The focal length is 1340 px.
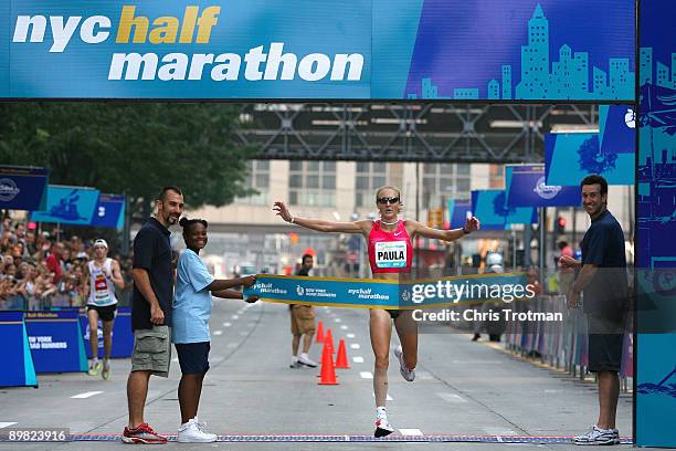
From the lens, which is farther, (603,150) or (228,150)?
(228,150)

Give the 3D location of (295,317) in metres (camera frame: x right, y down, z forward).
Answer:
(-0.73, 1.58, 22.94)

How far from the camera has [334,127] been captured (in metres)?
74.2

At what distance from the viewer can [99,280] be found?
1977cm

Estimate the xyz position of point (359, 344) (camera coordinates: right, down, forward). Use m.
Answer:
(0.50, 2.75, 31.00)

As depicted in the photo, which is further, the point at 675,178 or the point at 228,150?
the point at 228,150

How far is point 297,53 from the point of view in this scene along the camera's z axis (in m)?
12.8

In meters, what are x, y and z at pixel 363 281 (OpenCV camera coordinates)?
(0.23, 0.50, 11.94)

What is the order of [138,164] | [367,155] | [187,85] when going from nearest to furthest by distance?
[187,85]
[138,164]
[367,155]

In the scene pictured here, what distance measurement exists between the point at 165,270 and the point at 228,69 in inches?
102

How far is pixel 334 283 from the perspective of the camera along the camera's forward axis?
40.3 feet

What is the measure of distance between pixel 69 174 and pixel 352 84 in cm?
3593

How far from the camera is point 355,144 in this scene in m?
78.8

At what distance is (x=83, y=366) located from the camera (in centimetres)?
2050

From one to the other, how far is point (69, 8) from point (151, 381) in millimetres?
7636

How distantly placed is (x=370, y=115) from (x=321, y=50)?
5576 cm

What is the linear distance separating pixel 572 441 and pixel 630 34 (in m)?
3.98

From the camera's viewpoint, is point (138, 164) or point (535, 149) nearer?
point (138, 164)

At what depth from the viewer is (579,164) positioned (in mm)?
24969

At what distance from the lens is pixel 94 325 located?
19.6 metres

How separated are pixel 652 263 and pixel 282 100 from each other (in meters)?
4.13

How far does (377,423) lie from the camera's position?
1143 cm

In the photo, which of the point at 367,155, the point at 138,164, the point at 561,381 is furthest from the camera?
the point at 367,155
